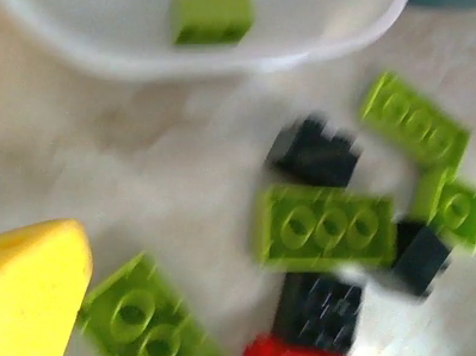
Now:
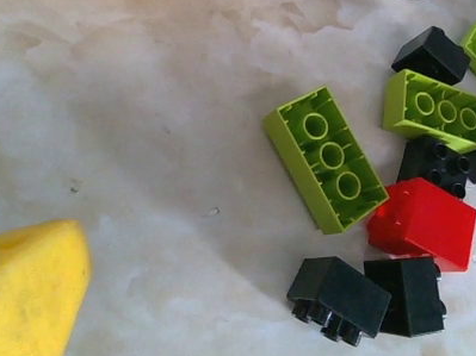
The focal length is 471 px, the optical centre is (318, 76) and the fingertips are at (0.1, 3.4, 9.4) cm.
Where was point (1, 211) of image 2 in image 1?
out of view
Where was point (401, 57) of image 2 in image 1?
[272, 157]
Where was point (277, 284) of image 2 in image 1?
out of view
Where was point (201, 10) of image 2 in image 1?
out of view
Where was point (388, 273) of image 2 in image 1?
out of view
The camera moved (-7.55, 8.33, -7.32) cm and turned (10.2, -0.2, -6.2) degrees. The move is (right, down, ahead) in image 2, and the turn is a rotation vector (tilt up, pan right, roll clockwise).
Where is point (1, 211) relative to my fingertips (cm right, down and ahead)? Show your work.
Match in image 1: out of view, so can't triangulate
Depth by eye ≈ 17.4 cm
Right of the camera ≈ -11.9 cm
Down from the camera ≈ 5.1 cm
Offset = (right, down, depth) − fingertips = (-11.9, 5.1, 17.4) − (0.1, 3.4, 9.4) = (-12.0, 1.7, 8.0) cm
Between the fingers? no
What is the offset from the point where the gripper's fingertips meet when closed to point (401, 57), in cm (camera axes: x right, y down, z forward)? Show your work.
Match in image 1: (272, 157)
Lens distortion: small
With the camera's turn undone = (272, 157) rotated by (-10.2, 0.2, 6.2) degrees = (258, 241)
Parallax in y = 241 − 57 = 184 px
Pixels from centre = 241 − 76 = 165 px
Depth = (focal length × move down − pixels from centre × move ahead) ÷ parallax = (471 × 8.33 − 165 × (-7.32)) ÷ 184 = (3923.43 − (-1207.8)) ÷ 184 = 5131.23 ÷ 184 = 27.9 cm
Right of the camera = (x − centre x) × depth ÷ focal length = (401 − 318) × 27.9 ÷ 471 = 4.9 cm
Down from the camera = (y − centre y) × depth ÷ focal length = (57 − 76) × 27.9 ÷ 471 = -1.1 cm
Offset = (right, down, depth) − fingertips = (4.9, -1.1, 27.9) − (0.1, 3.4, 9.4) = (4.8, -4.5, 18.5) cm
Between the fingers? no
